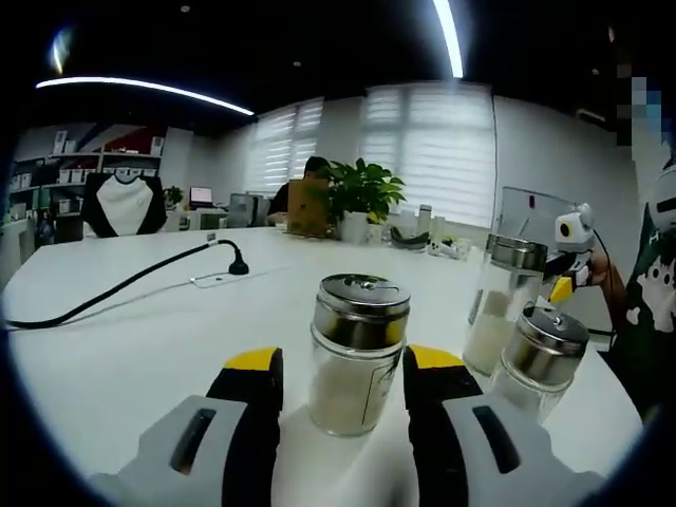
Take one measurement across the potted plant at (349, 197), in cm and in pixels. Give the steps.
Real size ≈ 30.4 cm
Endpoints: (328, 217), (382, 168)
Size in pixels = √((382 − 328)² + (217 − 168)²) = 73 px
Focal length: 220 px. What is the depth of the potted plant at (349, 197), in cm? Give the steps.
Distance = focal length × real size ÷ size in pixels = 220 × 30.4 ÷ 73 = 91.6 cm
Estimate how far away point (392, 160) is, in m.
2.42
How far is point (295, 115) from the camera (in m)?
3.06
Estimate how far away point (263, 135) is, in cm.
343.6
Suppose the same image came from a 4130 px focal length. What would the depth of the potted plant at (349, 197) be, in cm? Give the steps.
Distance = focal length × real size ÷ size in pixels = 4130 × 30.4 ÷ 73 = 1719.9 cm
